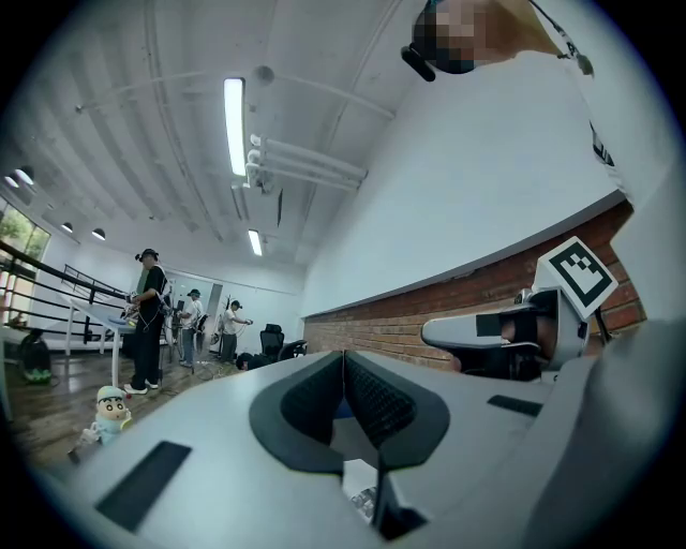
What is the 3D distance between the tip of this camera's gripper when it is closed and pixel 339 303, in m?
1.666

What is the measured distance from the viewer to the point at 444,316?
0.705m

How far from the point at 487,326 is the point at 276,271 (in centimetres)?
542.4

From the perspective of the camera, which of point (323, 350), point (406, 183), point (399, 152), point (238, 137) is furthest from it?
point (323, 350)

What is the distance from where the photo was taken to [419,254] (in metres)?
0.778

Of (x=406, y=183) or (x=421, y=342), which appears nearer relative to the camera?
(x=421, y=342)

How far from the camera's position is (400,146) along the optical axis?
1082 mm

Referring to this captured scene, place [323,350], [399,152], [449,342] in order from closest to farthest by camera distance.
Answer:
[449,342] → [399,152] → [323,350]

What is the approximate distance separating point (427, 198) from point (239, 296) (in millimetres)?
5250

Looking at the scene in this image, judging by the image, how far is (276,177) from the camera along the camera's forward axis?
7.547 ft

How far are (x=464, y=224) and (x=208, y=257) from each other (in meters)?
6.167

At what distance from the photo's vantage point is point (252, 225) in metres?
2.780

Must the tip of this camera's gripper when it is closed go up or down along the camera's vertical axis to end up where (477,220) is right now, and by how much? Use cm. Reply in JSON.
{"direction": "up", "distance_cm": 25.1}

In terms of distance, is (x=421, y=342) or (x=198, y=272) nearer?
(x=421, y=342)

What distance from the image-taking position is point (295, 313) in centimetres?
486.6

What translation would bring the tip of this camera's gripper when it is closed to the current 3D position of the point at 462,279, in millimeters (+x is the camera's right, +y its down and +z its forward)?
(549, -20, 543)

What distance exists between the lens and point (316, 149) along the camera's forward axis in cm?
188.4

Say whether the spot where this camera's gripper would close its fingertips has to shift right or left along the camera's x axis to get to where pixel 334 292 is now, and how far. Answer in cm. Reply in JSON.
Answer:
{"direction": "left", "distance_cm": 10.3}

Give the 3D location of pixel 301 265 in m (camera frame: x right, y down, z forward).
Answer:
(-1.387, -0.232, 5.371)

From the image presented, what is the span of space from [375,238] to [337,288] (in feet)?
2.859

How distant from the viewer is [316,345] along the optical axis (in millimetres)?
2895

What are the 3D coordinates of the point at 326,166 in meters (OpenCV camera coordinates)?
(-0.188, -1.216, 1.666)

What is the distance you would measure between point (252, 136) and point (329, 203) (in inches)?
60.74

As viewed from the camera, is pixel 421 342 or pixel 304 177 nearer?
pixel 421 342

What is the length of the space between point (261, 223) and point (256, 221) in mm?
86

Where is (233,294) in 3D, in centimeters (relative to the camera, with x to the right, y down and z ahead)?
(-334.0, 67.6, 436.9)

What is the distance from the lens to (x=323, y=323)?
9.022 feet
